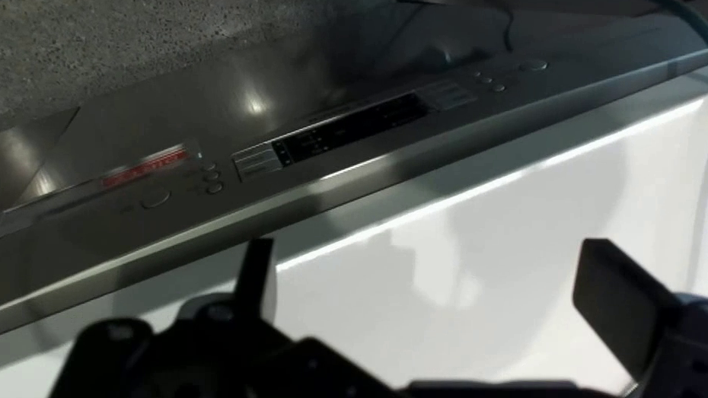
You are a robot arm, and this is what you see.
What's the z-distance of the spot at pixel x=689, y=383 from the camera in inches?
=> 3.6
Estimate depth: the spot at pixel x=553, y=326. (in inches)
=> 16.2
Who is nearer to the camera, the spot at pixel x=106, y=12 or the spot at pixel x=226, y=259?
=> spot at pixel x=226, y=259
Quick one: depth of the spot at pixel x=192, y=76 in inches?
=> 36.4
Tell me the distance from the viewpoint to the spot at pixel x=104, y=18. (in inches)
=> 39.6
